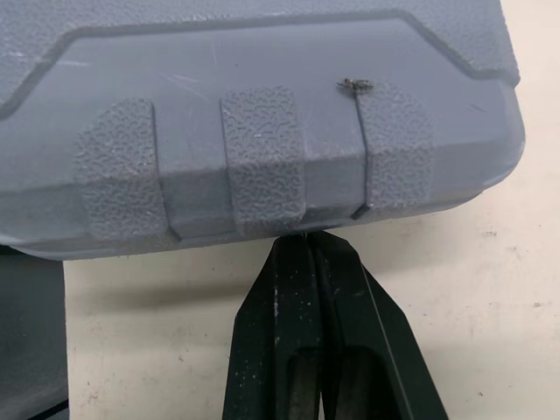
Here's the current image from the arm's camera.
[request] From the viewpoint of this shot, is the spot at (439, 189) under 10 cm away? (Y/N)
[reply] Y
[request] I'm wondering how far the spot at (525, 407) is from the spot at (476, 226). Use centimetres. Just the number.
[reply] 5.4
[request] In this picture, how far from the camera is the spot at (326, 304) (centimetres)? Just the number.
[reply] 6.5
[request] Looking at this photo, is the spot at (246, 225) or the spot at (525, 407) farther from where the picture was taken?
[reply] spot at (525, 407)
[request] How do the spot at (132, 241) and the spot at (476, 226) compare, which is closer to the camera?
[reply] spot at (132, 241)
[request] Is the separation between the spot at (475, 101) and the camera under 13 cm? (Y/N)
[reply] Y
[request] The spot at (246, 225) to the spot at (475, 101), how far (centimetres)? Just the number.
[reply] 5.0
